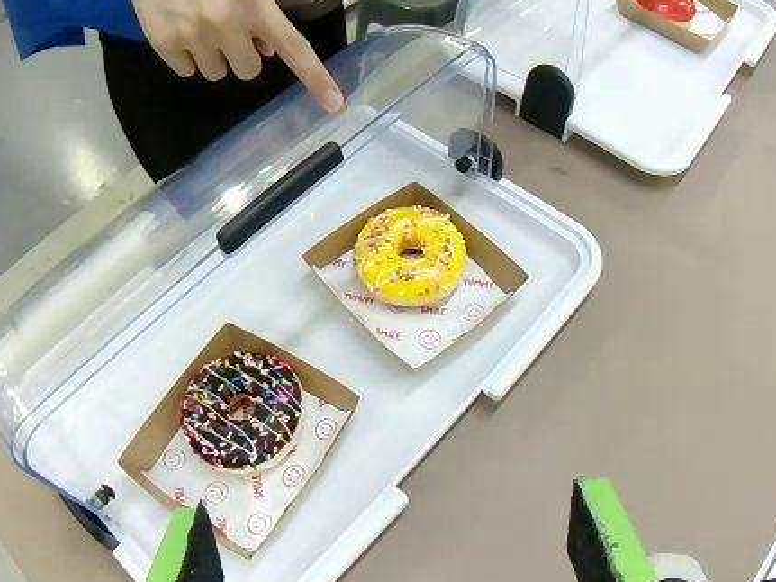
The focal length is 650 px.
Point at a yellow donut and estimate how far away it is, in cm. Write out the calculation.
Location: (411, 249)
Endpoints: (355, 256), (465, 256)
Size in pixels = 465 − 355 = 110 px
Actual size ≈ 9.0 cm
Distance = focal length × actual size ÷ size in pixels = 650 × 9.0 ÷ 110 = 53.2 cm
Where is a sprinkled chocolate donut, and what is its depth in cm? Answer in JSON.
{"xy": [243, 399], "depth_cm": 46.9}
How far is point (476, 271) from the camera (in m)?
0.554
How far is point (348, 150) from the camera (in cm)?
40.6
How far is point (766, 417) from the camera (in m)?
0.477
